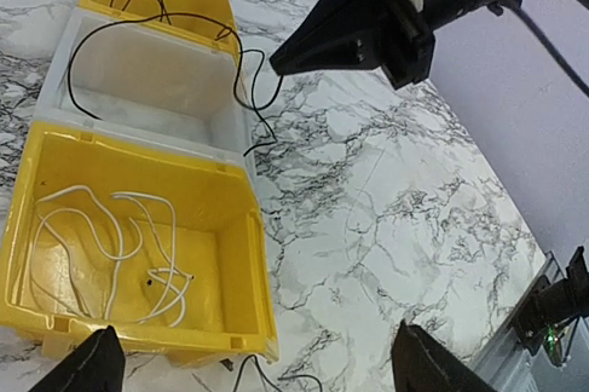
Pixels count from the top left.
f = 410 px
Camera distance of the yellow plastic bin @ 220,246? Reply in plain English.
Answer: The camera is separated from the yellow plastic bin @ 220,246 by 308 mm.
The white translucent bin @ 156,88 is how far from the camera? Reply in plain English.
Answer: Along the camera's viewing axis, the white translucent bin @ 156,88 is 358 mm out.
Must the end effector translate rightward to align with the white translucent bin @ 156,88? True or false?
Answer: False
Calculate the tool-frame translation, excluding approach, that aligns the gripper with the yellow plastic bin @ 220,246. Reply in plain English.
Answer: The in-plane displacement from the gripper axis to the yellow plastic bin @ 220,246 amounts to 27 mm to the left and 116 mm down.
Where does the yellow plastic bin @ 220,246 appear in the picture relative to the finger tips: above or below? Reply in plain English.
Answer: The yellow plastic bin @ 220,246 appears above the finger tips in the picture.
